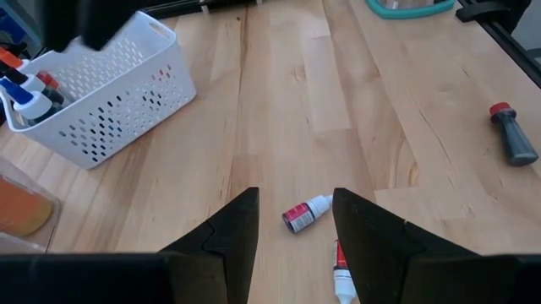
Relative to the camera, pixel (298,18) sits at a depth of 0.456m.
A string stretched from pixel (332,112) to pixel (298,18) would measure 0.228m.
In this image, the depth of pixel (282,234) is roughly 0.244m.
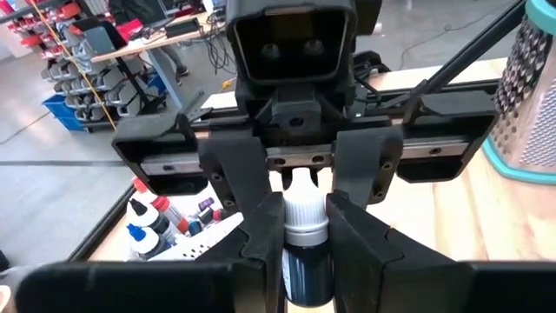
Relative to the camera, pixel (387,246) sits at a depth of 0.065m.
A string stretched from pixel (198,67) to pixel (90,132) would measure 1.520m.
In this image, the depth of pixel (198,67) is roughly 3.748m.
